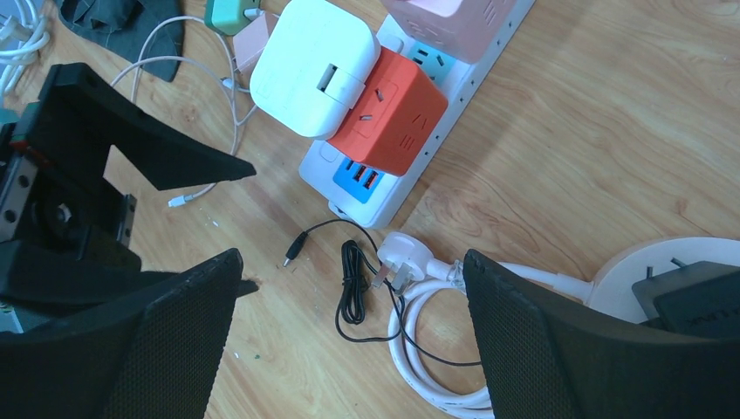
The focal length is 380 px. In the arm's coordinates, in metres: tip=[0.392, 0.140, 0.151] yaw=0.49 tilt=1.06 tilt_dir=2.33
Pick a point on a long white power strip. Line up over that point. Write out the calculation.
Long white power strip: at (371, 209)
Going straight down, the gripper lands at: (426, 256)
Gap right in the image ~ -0.037 m
Gap up in the image ~ 0.032 m
Image right, in the arm's axes = (cos(yaw), sin(yaw)) = (cos(0.49), sin(0.49)) = (0.882, 0.471)
Image up, in the arm's axes = (-sin(yaw), cos(yaw)) = (-0.471, 0.882)
Move = gap right * image right + gap up * image up = -0.037 * (0.882, 0.471) + 0.032 * (-0.471, 0.882) = (-0.048, 0.011) m
Target = tip + move = (0.392, 0.140) + (-0.048, 0.011) = (0.344, 0.151) m
Distance to move = sqrt((-0.048)**2 + 0.011**2) = 0.049 m
Lined up before the move (within 0.02 m)? 0.049 >= 0.02, so no
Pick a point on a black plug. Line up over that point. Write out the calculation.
Black plug: at (299, 242)
Going straight down, the gripper lands at: (426, 256)
Gap right in the image ~ -0.115 m
Gap up in the image ~ 0.012 m
Image right, in the arm's axes = (cos(yaw), sin(yaw)) = (cos(0.49), sin(0.49)) = (0.882, 0.471)
Image up, in the arm's axes = (-sin(yaw), cos(yaw)) = (-0.471, 0.882)
Move = gap right * image right + gap up * image up = -0.115 * (0.882, 0.471) + 0.012 * (-0.471, 0.882) = (-0.107, -0.044) m
Target = tip + move = (0.392, 0.140) + (-0.107, -0.044) = (0.285, 0.096) m
Distance to move = sqrt((-0.107)**2 + (-0.044)**2) = 0.116 m
Lined up before the move (within 0.02 m)? 0.116 >= 0.02, so no
